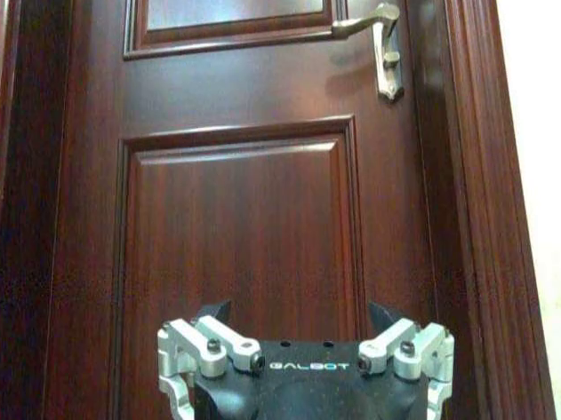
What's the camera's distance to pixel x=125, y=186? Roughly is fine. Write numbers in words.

fifty-four centimetres

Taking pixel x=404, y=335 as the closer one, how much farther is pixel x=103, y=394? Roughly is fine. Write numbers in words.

thirty-six centimetres

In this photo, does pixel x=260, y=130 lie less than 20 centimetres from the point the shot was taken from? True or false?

false

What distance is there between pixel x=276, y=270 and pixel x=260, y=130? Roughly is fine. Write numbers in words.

twenty centimetres

